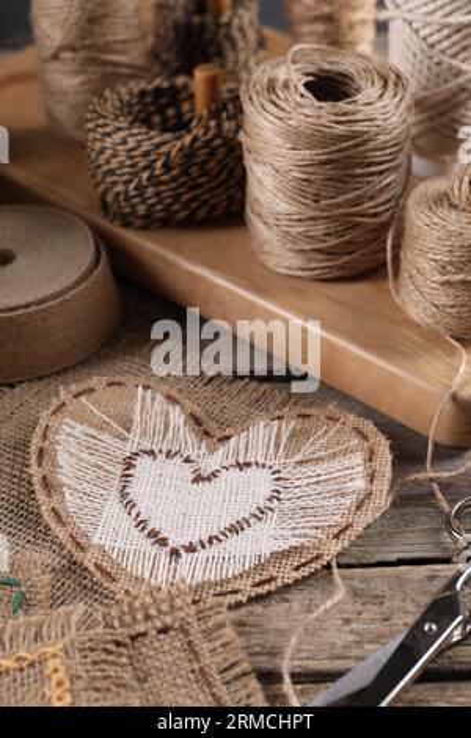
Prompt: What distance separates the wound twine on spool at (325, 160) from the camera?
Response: Looks like 28.9 inches.

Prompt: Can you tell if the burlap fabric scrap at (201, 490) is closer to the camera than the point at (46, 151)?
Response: yes

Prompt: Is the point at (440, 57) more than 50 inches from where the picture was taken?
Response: no

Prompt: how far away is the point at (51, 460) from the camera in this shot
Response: The depth is 27.7 inches.

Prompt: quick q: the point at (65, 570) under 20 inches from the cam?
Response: no

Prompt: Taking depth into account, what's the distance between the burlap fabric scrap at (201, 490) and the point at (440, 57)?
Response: About 9.3 inches apart.

